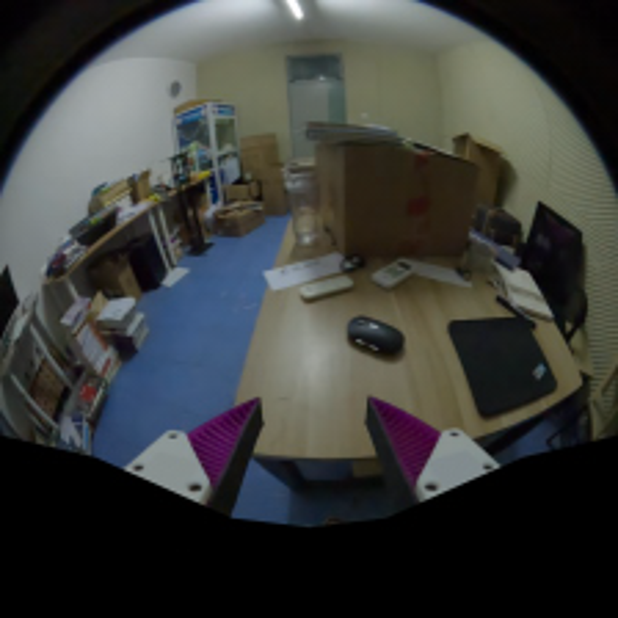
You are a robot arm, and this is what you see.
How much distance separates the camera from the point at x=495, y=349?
Roughly 0.4 m from the viewpoint.
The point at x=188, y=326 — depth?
About 1.5 m from the camera.
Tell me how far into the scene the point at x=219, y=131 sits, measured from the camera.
Looks like 2.6 m.
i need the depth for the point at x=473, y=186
That's 0.5 m.
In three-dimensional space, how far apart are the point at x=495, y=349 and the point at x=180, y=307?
About 1.9 m.
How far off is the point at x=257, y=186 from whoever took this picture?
I'd estimate 2.9 m.
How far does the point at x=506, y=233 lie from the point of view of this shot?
I'd say 1.4 m.
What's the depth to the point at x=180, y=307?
1.7 m.
